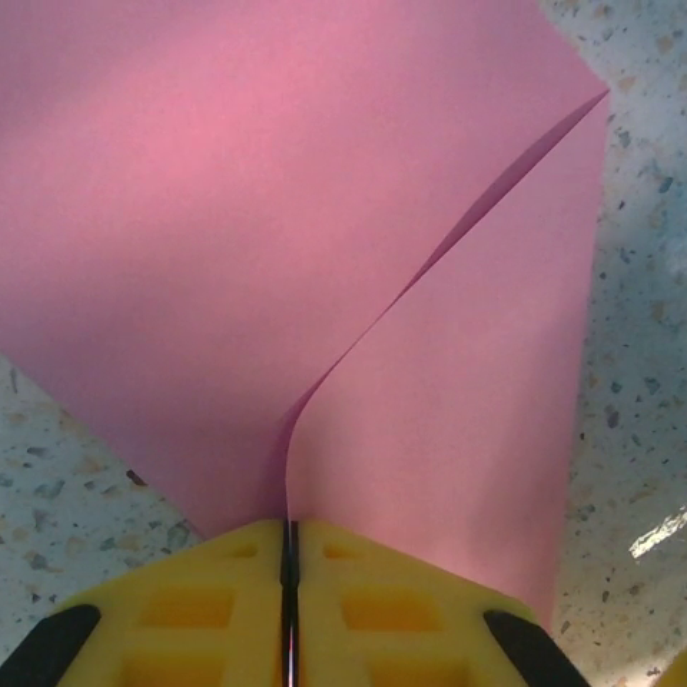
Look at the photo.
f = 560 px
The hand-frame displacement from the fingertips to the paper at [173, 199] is 2 centimeters to the left, 5 centimeters up and 2 centimeters forward.
